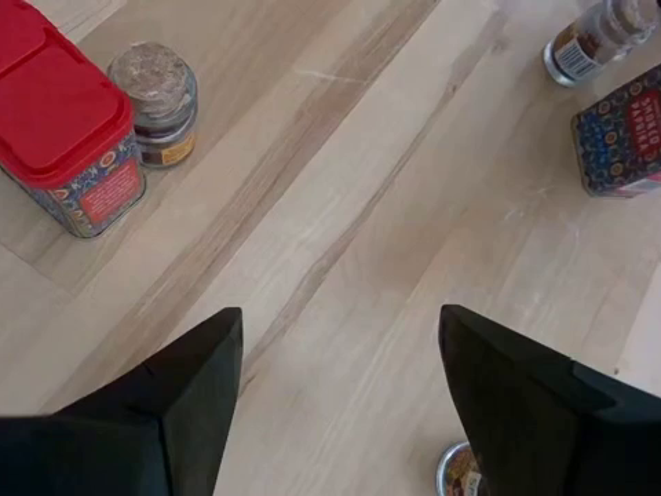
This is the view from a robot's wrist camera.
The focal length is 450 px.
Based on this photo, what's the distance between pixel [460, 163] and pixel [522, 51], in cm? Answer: 11cm.
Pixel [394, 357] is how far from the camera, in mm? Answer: 252mm.
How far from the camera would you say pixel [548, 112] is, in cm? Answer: 33cm.
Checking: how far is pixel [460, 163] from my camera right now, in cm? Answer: 30cm.
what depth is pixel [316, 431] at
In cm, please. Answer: 23cm.
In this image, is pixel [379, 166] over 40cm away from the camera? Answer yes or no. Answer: No.
